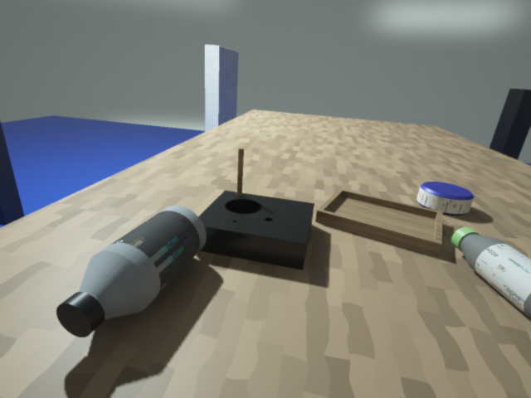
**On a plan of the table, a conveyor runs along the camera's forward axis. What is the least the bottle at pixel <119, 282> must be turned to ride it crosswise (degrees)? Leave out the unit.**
74

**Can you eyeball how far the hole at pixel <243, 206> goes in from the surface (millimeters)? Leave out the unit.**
21

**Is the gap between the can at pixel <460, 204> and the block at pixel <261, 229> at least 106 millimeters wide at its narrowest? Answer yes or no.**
yes

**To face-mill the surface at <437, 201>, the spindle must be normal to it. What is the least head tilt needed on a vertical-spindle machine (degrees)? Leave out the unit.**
90

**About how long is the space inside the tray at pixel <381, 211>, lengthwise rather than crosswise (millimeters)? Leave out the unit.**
152

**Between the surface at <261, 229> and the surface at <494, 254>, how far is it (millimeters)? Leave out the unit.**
253

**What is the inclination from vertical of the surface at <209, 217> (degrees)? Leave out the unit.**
90

